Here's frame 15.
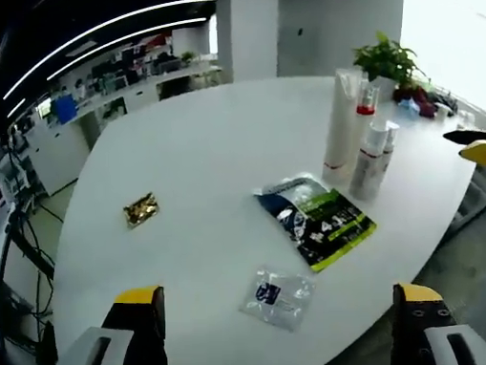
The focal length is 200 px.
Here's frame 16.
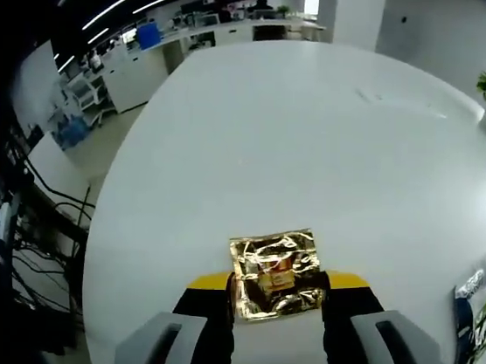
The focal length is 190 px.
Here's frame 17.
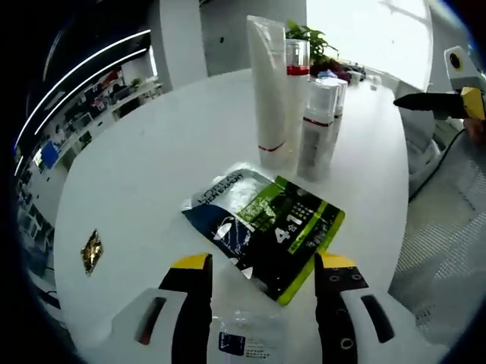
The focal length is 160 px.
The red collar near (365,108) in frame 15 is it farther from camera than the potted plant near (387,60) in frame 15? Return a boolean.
false
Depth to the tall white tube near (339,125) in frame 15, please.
251 millimetres
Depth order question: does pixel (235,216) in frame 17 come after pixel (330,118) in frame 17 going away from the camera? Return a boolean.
true
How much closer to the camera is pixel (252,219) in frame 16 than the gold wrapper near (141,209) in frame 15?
156 millimetres
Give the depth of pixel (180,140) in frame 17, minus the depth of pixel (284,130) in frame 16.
71 millimetres
